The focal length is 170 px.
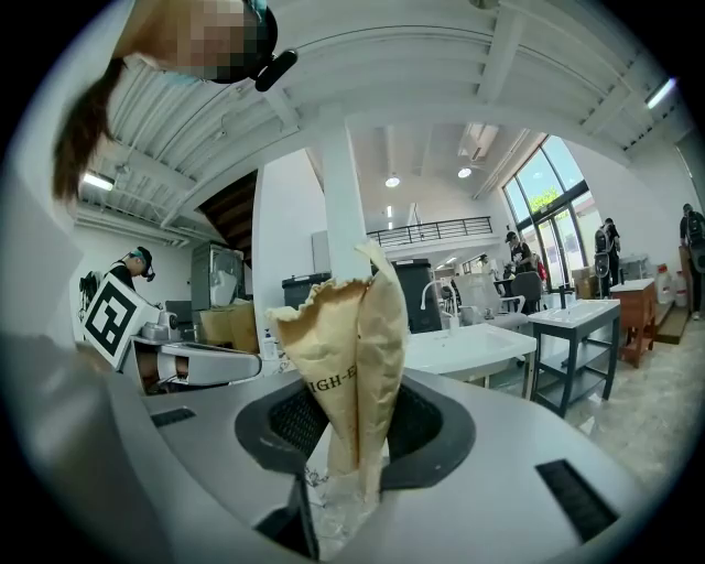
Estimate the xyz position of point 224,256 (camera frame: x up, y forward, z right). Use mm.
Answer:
(342, 1860, -1731)

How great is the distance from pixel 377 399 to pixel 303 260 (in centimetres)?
225.5

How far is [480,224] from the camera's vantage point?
530.9cm

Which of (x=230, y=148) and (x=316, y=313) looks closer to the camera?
(x=316, y=313)

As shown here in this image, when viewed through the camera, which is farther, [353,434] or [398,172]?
[398,172]

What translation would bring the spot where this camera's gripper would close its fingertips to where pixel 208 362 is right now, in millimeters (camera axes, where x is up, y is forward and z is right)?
(-20, 5, -124)

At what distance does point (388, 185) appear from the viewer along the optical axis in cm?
541.1

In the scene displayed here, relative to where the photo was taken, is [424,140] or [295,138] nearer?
[295,138]

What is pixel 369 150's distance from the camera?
4336 mm

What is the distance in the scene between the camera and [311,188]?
2.720 metres

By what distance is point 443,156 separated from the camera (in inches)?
170.19

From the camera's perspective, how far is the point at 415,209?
19.139ft

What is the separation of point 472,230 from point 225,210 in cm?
726.2

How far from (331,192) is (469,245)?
6.014 m

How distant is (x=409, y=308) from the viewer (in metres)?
1.185

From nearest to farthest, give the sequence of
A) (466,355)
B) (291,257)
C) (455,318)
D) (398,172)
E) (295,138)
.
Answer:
(466,355) → (455,318) → (295,138) → (291,257) → (398,172)

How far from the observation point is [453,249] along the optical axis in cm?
529.9

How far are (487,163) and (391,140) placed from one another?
3.441m

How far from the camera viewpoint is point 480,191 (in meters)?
4.983

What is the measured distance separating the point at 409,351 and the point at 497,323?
0.914 m

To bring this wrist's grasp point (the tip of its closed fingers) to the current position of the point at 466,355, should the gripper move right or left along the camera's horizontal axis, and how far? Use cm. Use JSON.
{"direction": "right", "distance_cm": 49.4}

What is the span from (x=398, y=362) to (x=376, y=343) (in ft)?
0.048

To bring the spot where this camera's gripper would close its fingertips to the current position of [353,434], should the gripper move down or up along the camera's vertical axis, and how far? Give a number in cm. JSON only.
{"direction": "down", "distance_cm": 3.5}

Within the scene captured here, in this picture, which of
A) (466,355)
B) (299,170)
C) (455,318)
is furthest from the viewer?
(299,170)

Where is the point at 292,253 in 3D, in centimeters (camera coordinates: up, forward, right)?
(33.8, 192.4, -75.4)

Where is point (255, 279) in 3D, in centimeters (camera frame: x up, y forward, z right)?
(2.4, 138.3, -91.0)

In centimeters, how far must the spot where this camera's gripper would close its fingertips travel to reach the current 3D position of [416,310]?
119.0
